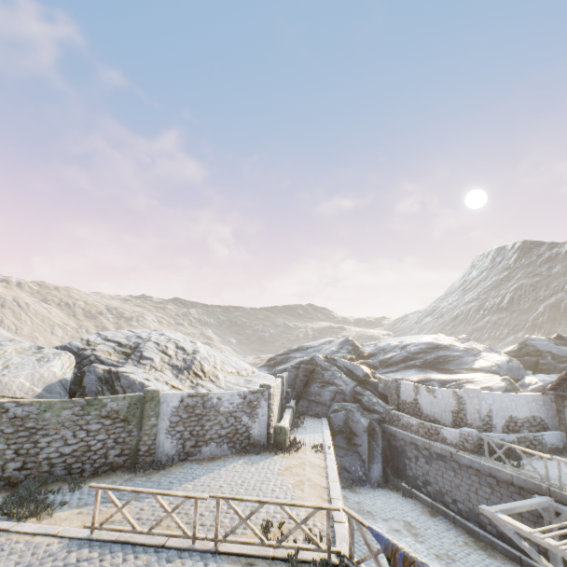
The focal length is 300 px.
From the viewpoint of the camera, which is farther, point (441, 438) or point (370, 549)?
point (441, 438)

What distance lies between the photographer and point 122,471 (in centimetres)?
1223

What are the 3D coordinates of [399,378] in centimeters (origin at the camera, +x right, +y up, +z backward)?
(859, -714, -2223)

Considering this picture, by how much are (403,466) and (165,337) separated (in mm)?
20719

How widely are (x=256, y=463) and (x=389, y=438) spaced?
11556 mm

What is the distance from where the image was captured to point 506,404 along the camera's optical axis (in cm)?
1683

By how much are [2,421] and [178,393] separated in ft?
20.8

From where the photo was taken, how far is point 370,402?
74.8 ft

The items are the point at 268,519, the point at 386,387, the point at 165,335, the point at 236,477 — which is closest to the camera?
the point at 268,519

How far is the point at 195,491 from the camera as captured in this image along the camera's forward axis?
10.6 m

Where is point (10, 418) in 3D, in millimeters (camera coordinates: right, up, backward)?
(-10272, -5123, -10952)

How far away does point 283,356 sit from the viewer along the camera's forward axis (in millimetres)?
36192

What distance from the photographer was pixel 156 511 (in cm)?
928

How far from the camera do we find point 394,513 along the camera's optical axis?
15.8 meters

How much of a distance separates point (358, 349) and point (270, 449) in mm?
21169

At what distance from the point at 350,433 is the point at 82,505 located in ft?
54.0

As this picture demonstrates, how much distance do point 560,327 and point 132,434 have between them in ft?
340

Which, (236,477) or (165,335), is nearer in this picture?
(236,477)

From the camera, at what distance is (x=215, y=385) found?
68.4 ft

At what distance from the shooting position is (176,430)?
44.7 feet

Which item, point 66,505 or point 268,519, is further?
point 66,505

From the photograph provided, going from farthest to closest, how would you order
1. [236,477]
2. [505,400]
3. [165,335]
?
[165,335] > [505,400] > [236,477]

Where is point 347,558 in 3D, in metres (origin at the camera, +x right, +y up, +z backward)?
(1.55, -6.74, -7.22)
